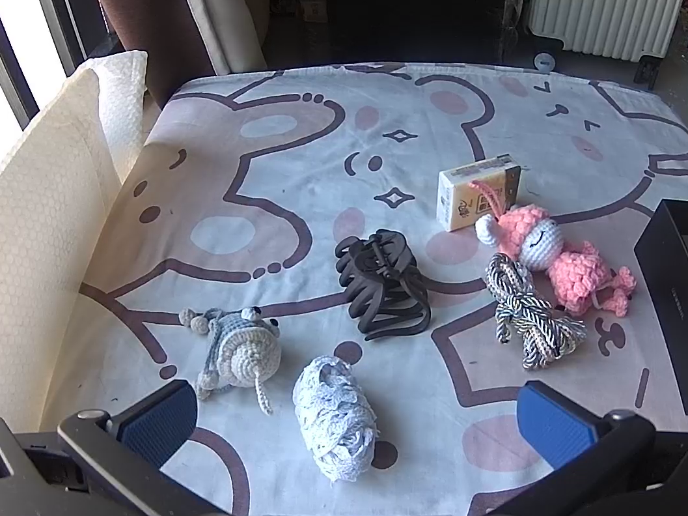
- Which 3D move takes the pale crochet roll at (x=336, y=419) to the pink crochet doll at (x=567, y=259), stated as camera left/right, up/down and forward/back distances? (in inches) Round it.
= 7 to the right; 4 up; 3 forward
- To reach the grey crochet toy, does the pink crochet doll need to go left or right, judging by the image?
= left
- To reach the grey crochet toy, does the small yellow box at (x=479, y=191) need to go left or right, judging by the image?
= left
